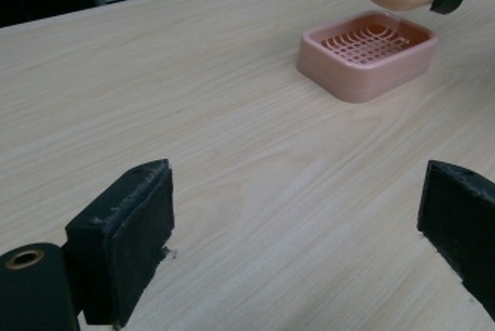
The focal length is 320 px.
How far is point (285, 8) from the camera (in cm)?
42.2
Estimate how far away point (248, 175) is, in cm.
22.4
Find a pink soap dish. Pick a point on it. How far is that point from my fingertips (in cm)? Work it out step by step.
Where the fingertips would meet: pixel (295, 178), depth ≈ 11.4 cm
Pink soap dish: pixel (366, 52), depth ≈ 31.8 cm
Forward = object depth − fingertip depth = 31.8 − 11.4 = 20.4 cm
Right of the fingertips ≈ 8.8 cm
Down from the fingertips ≈ -11.1 cm
Total distance = √(forward² + right² + down²) = √(20.4² + 8.8² + (-11.1)²) = 24.8 cm
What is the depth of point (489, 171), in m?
0.235
